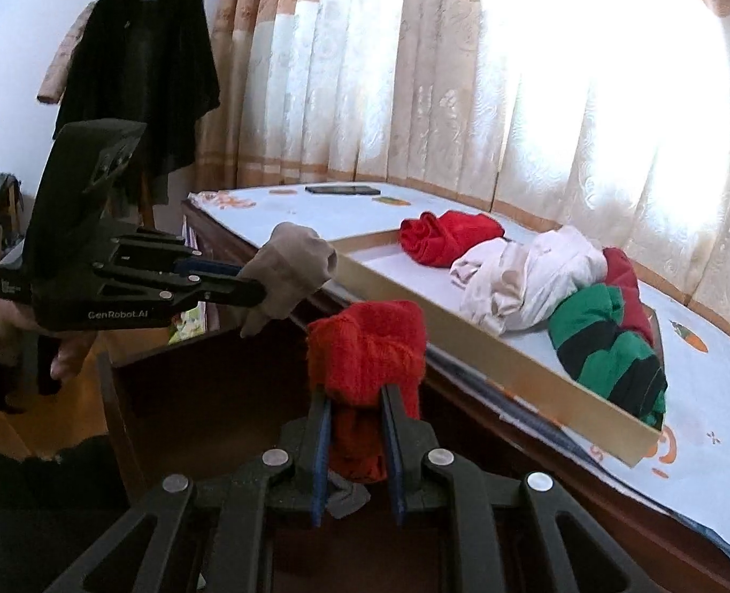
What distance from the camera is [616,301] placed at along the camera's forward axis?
0.218 m

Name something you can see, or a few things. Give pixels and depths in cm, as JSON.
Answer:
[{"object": "open drawer", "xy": [146, 400], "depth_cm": 28.9}]

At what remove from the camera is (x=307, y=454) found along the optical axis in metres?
0.077

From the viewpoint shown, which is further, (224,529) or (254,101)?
(254,101)

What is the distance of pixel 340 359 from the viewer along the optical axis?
0.364ft

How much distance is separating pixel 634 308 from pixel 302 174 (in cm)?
111.7

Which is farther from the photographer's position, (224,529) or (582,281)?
(582,281)

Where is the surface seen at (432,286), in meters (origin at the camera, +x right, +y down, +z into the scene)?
(0.068, -0.010, 0.323)

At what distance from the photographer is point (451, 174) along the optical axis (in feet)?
2.703

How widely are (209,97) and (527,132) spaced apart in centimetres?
118.6

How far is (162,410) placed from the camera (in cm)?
30.2

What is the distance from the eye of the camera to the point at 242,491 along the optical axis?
6.2 centimetres

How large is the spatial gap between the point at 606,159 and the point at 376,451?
75.2 centimetres

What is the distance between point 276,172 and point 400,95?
2.125ft

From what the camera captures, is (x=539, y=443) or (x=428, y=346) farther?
(x=428, y=346)

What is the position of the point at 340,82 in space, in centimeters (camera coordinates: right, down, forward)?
(-6.8, -67.9, 88.1)

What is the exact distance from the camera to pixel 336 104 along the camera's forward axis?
3.047ft

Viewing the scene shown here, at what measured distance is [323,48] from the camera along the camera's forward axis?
881 millimetres
